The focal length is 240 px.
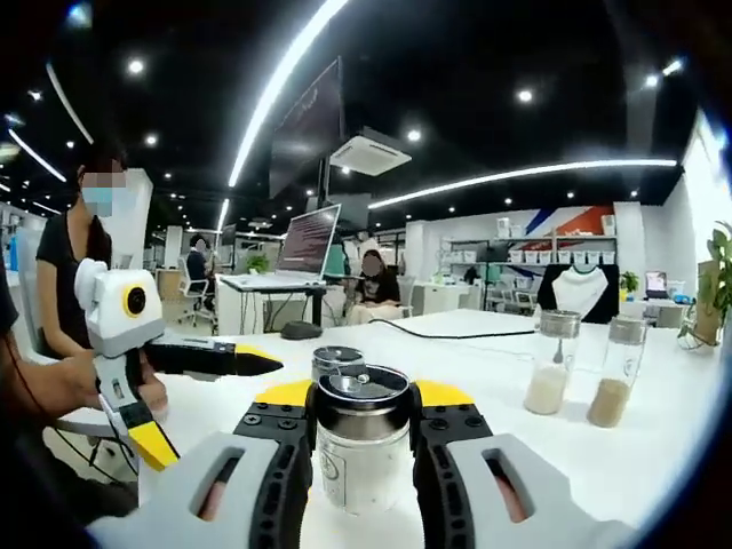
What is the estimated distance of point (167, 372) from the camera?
159 millimetres

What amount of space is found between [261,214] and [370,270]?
404.1 cm

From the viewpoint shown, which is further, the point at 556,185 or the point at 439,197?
the point at 439,197

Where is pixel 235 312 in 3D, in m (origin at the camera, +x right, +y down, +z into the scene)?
(-1.063, 0.318, 1.791)

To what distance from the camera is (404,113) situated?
2481 mm

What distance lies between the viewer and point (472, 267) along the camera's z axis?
5.09 meters

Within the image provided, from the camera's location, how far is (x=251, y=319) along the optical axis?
183.6 cm

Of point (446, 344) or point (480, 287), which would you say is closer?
point (446, 344)

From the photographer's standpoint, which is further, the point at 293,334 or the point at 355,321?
the point at 355,321

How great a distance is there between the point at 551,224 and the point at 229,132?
6.08 m

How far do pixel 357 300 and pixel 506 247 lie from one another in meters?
2.52

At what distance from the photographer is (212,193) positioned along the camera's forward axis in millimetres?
4726

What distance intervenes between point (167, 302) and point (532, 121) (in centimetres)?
699.9

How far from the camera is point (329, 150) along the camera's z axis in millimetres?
613

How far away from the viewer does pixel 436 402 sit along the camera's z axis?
8.3 centimetres

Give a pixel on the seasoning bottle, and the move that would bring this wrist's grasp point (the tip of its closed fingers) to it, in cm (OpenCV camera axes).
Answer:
(364, 452), offset (-1.1, 2.5, -4.0)

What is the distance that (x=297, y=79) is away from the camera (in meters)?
1.88

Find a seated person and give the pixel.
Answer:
(69, 286)

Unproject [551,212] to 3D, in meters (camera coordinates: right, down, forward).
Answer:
(3.991, -1.320, 3.840)
